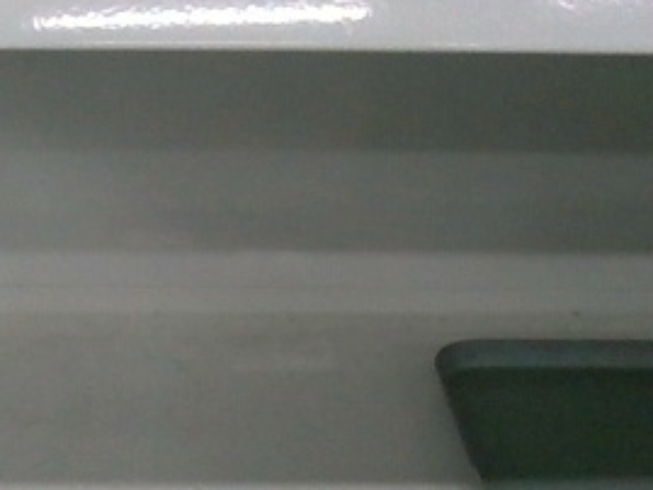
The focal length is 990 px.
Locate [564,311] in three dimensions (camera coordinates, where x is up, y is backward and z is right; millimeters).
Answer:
(-49, -714, 166)

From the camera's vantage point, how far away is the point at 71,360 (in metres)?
0.62

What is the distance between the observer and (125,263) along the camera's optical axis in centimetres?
67.4

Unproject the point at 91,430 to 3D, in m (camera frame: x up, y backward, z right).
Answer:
(-0.107, -0.551, -0.136)

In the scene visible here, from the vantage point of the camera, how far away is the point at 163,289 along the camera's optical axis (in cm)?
68.3

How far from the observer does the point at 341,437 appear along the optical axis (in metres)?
0.56

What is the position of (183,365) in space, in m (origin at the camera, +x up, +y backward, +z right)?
(-0.077, -0.623, -0.092)

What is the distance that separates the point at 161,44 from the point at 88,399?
0.36m

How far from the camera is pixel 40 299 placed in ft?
2.21

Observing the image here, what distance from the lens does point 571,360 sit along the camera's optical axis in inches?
25.55

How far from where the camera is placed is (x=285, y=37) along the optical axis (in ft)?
0.88

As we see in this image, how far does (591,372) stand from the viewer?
64.4 centimetres

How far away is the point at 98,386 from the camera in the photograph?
596 millimetres
